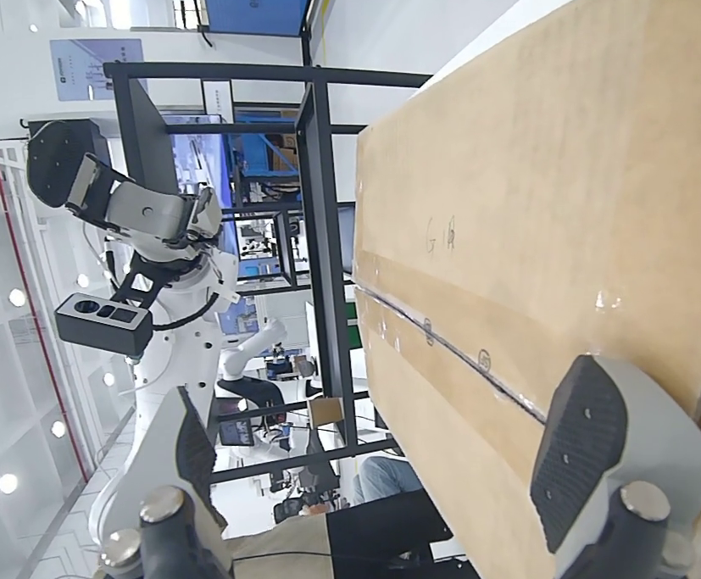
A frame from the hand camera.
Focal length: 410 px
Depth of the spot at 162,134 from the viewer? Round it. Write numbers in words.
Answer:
Forty inches.
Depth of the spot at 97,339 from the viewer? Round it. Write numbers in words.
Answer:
Fourteen inches.
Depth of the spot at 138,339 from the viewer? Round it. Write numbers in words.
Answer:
Fourteen inches.
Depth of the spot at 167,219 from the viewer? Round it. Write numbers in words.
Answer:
Fifteen inches.
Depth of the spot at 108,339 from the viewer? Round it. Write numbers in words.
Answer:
Fourteen inches.
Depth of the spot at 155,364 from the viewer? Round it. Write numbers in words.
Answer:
Twenty inches.
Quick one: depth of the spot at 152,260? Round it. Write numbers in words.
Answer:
Sixteen inches.
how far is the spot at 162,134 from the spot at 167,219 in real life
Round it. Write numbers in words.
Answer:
Thirty inches.
